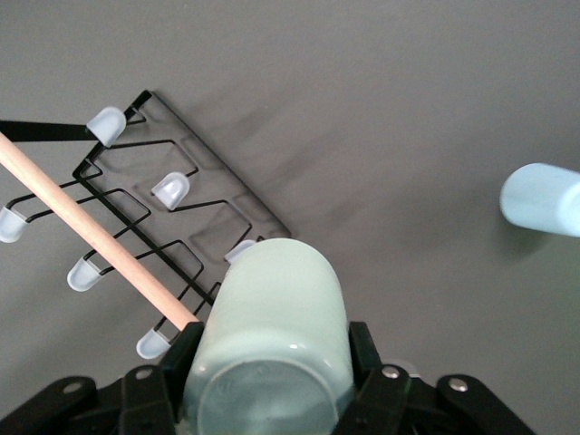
the spot at pixel x=259, y=349 vs the spot at pixel x=513, y=347 nearer: the spot at pixel x=259, y=349
the spot at pixel x=362, y=145 range from camera: 39.4 centimeters
the spot at pixel x=417, y=332 camera range: 44.5 centimeters
farthest of the spot at pixel x=137, y=217 and the spot at pixel x=280, y=364: the spot at pixel x=137, y=217
the spot at pixel x=70, y=199 depth: 23.2 centimeters
point-to-point distance the spot at pixel x=280, y=364–the spot at pixel x=513, y=347: 46.7 centimeters
